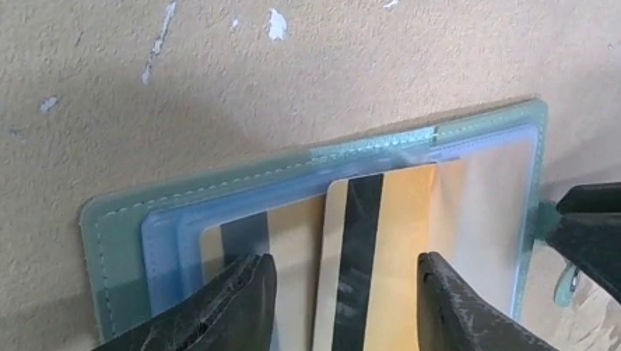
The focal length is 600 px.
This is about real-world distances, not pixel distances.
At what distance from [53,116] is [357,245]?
3.54 inches

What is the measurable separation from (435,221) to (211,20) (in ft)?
0.333

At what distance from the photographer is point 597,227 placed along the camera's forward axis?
0.606 feet

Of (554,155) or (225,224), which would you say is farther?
(554,155)

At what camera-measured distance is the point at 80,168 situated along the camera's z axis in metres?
0.131

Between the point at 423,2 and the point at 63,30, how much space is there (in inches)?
3.72

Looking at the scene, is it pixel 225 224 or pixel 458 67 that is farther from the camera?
pixel 458 67

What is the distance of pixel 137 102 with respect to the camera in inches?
5.23

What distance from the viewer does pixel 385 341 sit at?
0.198m

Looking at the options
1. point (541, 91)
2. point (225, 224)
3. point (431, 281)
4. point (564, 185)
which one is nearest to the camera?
point (431, 281)

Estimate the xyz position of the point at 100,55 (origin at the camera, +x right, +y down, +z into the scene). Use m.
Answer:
(-0.042, -0.024, 0.126)

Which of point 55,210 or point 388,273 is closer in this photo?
point 55,210

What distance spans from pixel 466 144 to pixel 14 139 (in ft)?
0.430

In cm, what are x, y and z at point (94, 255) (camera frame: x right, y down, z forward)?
(-4.7, 1.8, 13.8)

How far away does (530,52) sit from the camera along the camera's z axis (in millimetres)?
201

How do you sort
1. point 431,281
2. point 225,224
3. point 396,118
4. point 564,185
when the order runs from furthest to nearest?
point 564,185 > point 396,118 > point 225,224 > point 431,281

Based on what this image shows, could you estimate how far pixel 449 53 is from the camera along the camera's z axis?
17.9cm

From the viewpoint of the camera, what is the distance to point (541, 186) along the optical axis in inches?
9.08

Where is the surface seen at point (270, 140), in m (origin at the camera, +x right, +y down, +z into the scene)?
(-0.009, -0.009, 0.154)

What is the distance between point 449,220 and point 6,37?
5.54 inches

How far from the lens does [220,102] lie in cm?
14.4

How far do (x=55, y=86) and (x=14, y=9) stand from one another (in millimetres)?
16

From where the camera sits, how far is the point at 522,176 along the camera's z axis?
22.0 centimetres
